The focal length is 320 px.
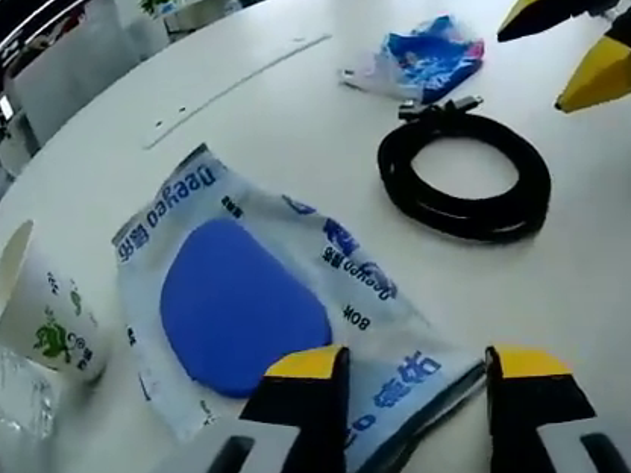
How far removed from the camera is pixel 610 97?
0.09m

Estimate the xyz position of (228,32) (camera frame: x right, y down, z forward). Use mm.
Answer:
(-222, -426, 585)

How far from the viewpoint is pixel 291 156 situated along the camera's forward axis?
22.7 centimetres

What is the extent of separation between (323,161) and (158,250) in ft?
0.42

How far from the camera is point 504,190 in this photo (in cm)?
16.0

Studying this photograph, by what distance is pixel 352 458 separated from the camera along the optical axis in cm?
9.9

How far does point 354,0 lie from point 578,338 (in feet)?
2.33

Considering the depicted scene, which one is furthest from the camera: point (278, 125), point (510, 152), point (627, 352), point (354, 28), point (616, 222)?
point (354, 28)

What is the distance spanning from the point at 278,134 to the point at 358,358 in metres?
0.19

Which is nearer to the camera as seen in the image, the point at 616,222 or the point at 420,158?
the point at 616,222

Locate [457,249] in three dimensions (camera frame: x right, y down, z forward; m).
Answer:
(0.069, 0.007, 0.148)

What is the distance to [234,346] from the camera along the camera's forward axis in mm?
140

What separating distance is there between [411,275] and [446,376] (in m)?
0.05

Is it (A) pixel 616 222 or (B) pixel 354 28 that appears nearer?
(A) pixel 616 222

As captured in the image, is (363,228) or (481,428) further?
(363,228)

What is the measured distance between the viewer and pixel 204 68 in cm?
43.6

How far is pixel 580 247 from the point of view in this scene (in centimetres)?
12.5

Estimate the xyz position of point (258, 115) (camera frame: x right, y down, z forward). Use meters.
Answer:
(-0.057, -0.108, 0.282)

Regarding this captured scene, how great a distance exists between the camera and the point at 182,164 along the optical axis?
0.22 meters

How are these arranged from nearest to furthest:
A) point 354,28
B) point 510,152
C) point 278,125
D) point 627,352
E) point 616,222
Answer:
point 627,352 → point 616,222 → point 510,152 → point 278,125 → point 354,28

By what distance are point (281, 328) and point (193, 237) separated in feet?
0.28

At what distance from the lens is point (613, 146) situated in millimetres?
156
